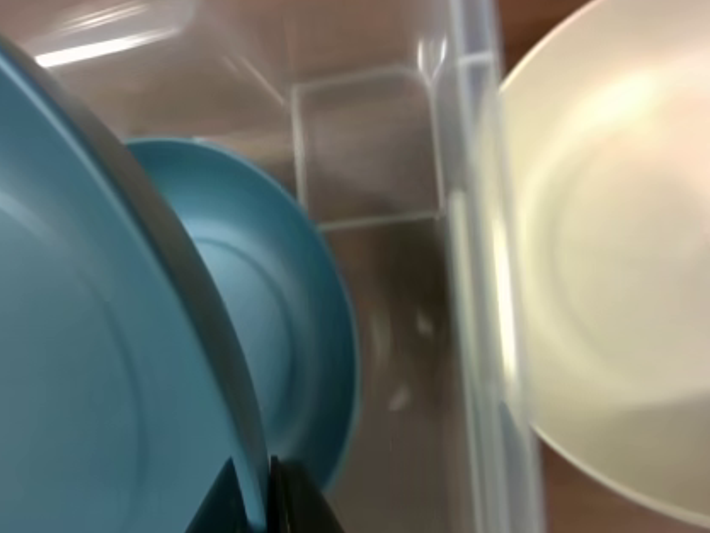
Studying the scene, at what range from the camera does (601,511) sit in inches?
10.12

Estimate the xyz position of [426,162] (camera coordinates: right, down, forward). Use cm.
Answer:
(3.4, -5.0, 27.8)

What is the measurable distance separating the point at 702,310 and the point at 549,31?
0.141 metres

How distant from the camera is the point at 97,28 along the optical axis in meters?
0.321

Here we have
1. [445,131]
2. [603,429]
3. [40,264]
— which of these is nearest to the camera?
[40,264]

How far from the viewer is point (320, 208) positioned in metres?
0.286

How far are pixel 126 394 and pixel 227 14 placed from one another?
257 millimetres

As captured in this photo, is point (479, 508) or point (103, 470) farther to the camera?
point (479, 508)

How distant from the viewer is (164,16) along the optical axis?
31.3cm

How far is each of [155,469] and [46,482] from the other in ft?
0.103

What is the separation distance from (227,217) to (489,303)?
12.9cm

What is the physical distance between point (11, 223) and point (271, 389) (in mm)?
165

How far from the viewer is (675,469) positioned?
25.1 centimetres

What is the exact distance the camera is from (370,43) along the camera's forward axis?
11.38 inches

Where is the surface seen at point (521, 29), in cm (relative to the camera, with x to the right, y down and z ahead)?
(7.7, -11.2, 27.6)

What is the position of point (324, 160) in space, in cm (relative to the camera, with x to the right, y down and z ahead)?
(-1.7, -5.4, 28.8)

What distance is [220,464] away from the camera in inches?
4.21

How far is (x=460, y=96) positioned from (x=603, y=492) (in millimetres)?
191

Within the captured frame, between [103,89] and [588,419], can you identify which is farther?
[103,89]

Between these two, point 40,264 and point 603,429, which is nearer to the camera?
point 40,264

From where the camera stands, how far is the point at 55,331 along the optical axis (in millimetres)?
113

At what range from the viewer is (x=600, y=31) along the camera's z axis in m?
0.252

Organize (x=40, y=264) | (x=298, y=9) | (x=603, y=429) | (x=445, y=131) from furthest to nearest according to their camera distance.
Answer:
(x=298, y=9) → (x=445, y=131) → (x=603, y=429) → (x=40, y=264)
